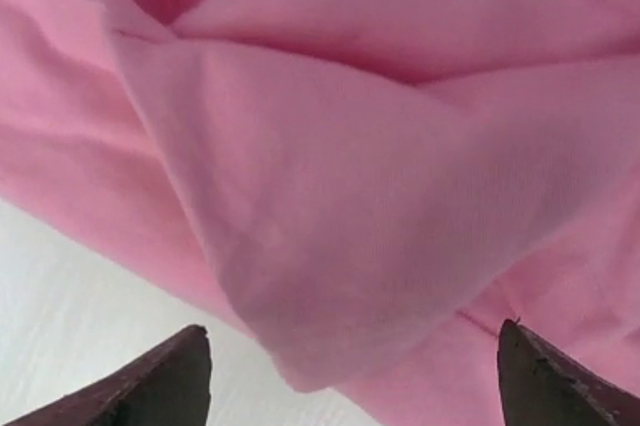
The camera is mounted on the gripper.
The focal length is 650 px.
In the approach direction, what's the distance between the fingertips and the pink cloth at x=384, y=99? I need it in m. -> 0.053
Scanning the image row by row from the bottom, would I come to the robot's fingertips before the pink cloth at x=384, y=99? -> yes
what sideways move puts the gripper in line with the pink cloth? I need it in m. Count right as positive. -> 0.007
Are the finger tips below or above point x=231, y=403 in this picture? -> above
